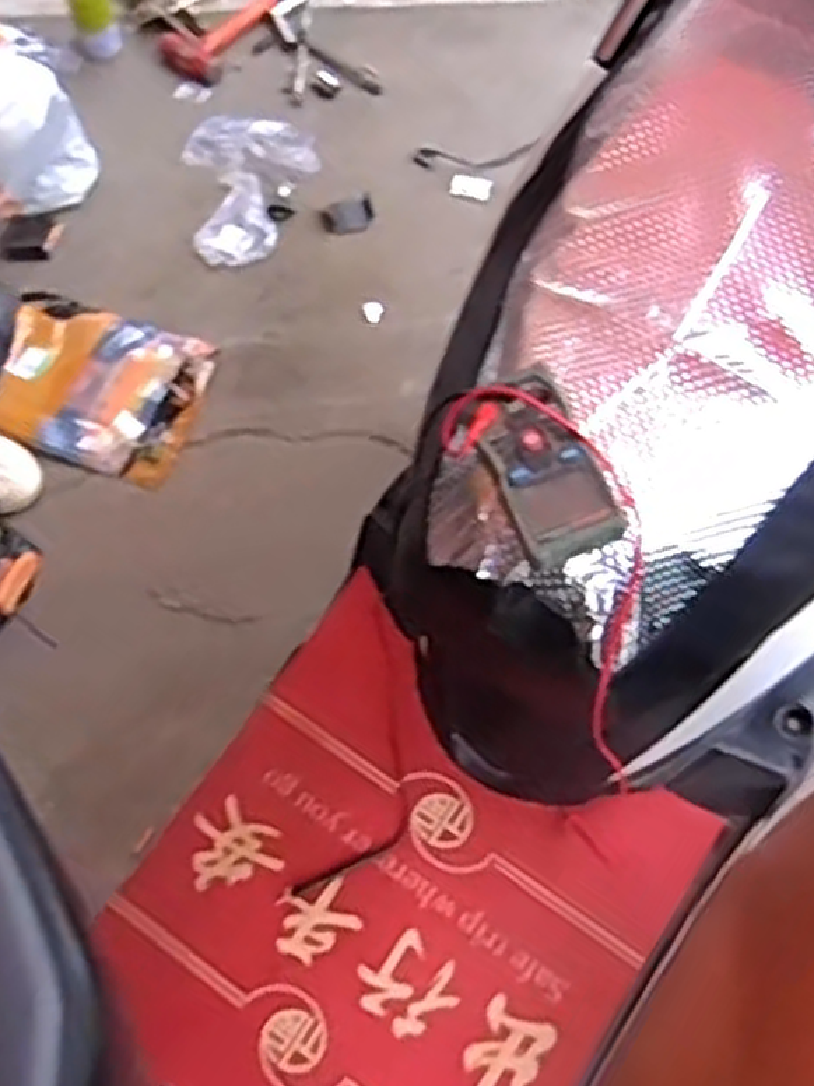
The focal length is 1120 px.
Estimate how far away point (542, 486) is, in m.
0.626
